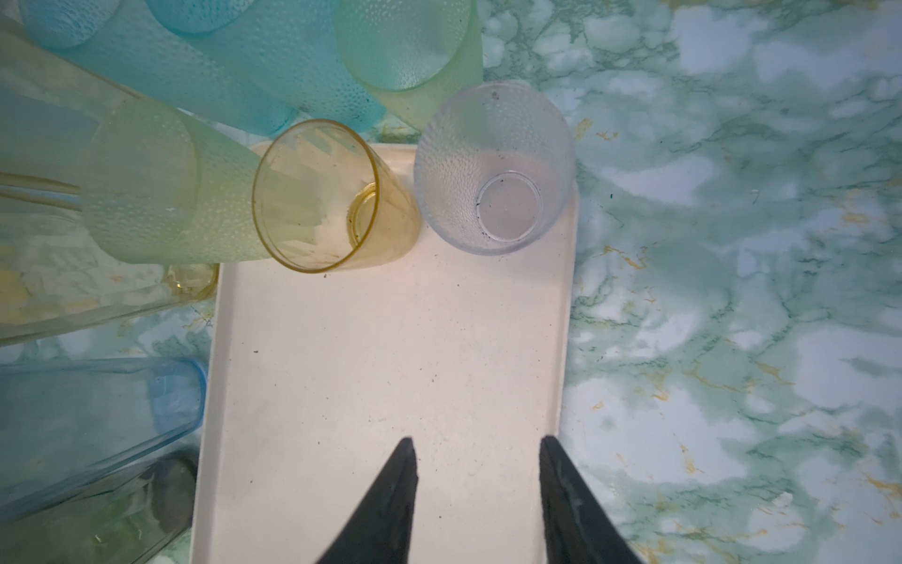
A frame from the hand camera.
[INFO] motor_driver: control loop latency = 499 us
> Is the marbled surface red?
No, the marbled surface is green and white.
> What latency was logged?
The logged control loop latency was 499 us.
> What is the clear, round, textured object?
It is a clear cup.
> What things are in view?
Several coloured cups, a pale speckled tray, a marbled surface and two dark gripper fingers are in view.
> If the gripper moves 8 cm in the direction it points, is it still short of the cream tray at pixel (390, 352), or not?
yes
